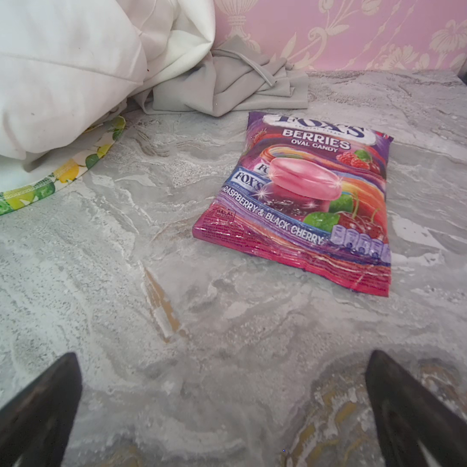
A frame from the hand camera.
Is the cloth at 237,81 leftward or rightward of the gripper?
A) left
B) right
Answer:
B)
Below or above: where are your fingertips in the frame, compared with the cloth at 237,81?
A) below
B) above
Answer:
A)
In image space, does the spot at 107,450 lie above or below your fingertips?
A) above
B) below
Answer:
B)
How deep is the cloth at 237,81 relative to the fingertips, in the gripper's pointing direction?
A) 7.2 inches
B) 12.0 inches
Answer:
B)
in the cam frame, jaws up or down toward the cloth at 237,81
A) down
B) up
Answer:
B)
